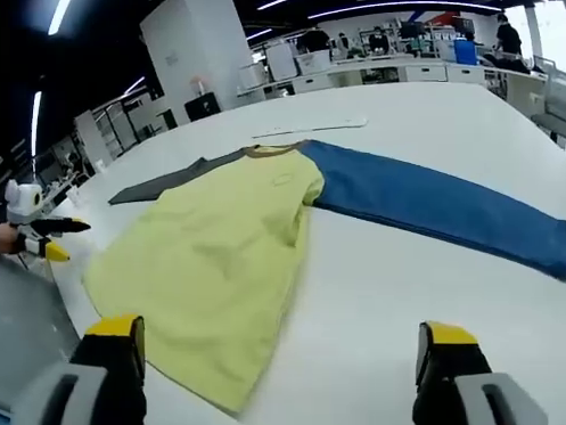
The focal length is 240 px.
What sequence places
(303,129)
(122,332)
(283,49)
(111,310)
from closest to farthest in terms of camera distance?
(122,332) → (111,310) → (303,129) → (283,49)

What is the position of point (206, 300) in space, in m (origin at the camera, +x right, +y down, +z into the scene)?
(-0.069, 0.080, 0.200)

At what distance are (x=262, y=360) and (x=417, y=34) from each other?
6130 millimetres

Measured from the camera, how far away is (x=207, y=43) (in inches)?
90.17

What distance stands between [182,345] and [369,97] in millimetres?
802

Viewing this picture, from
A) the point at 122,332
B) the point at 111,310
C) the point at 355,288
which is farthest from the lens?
the point at 111,310

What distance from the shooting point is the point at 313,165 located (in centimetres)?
35.1

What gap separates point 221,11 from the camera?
235.1 centimetres

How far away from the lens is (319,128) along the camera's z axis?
52.2 cm

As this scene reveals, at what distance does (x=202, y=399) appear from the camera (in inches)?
4.81

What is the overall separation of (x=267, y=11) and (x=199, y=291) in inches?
245.54

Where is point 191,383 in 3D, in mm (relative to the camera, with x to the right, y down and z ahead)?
(-66, 125, 133)

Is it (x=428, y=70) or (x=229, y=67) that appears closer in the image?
(x=428, y=70)

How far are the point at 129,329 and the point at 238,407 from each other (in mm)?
92

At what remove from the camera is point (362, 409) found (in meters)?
0.098

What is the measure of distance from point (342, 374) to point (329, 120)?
555 mm

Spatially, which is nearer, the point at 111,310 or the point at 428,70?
the point at 111,310

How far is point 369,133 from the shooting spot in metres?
0.420

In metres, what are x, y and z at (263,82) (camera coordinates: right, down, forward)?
(-0.217, -1.495, 2.473)

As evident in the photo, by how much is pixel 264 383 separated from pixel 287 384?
15mm

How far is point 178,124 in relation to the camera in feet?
10.033

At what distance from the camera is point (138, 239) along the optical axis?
0.328m

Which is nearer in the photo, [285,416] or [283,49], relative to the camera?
[285,416]
